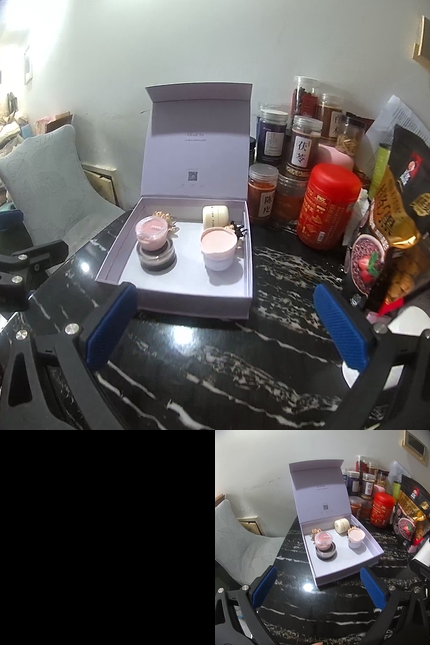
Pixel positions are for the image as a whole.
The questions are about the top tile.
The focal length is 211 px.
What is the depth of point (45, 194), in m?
0.644
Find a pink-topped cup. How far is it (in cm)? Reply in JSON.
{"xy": [220, 243], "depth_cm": 32.3}
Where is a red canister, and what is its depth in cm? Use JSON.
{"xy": [327, 204], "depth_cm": 33.1}
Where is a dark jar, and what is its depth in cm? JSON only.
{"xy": [157, 259], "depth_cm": 32.9}
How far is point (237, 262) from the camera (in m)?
0.364
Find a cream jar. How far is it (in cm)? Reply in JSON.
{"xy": [216, 216], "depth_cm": 38.8}
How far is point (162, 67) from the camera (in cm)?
50.9
